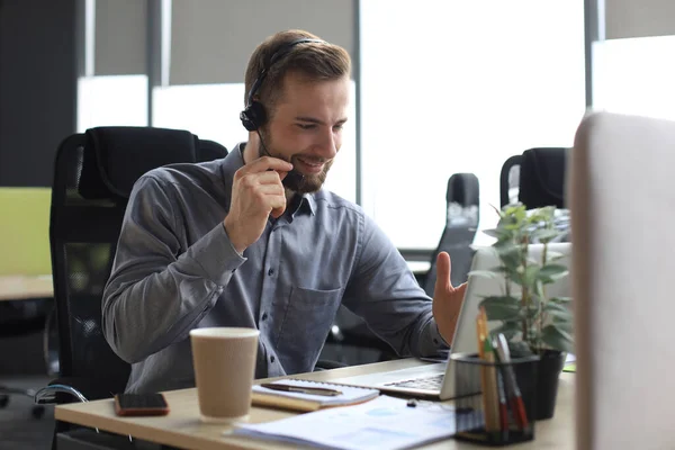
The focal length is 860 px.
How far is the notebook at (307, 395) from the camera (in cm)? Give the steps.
Opposite edges: (252, 386), (374, 398)
Real size across the line of sight ≈ 15.9 cm
Apparent size = √((374 - 252)² + (398 - 386)²) = 123 px
Depth = focal length · real size / apparent size = 860 · 15.9 / 123 = 111.2 cm
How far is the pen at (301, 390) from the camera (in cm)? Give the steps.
Opposite edges: (260, 385), (341, 393)
Real size across the line of sight ≈ 11.0 cm
Apparent size = √((341 - 260)² + (393 - 385)²) = 81 px
Depth = focal length · real size / apparent size = 860 · 11.0 / 81 = 116.8 cm
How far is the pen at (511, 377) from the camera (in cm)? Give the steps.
Opposite edges: (497, 334), (524, 432)
Real size across the line of sight ≈ 10.7 cm
Apparent size = √((524 - 497)² + (432 - 334)²) = 102 px
Depth = focal length · real size / apparent size = 860 · 10.7 / 102 = 90.2 cm
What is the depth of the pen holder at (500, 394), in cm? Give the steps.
Opposite edges: (495, 362), (495, 445)
Real size across the line of sight ≈ 8.7 cm
Apparent size = 445 - 362 = 83 px
Depth = focal length · real size / apparent size = 860 · 8.7 / 83 = 90.1 cm
